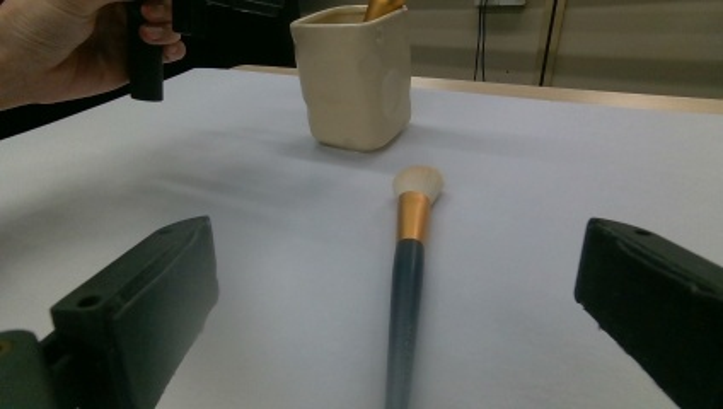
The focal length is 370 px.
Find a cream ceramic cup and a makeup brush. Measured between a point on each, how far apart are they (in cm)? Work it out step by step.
Cream ceramic cup: pixel (352, 51), depth ≈ 27.9 cm
Makeup brush: pixel (418, 181), depth ≈ 25.6 cm
Offset across the image ≈ 11.0 cm
Depth offset = 27.9 − 25.6 = 2.3 cm
Total distance = √(offset across the image² + depth offset²) = √(11.0² + 2.3²) = 11.2 cm
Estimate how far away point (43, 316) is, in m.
0.216
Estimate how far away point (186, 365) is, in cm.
18.1
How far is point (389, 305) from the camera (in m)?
0.196
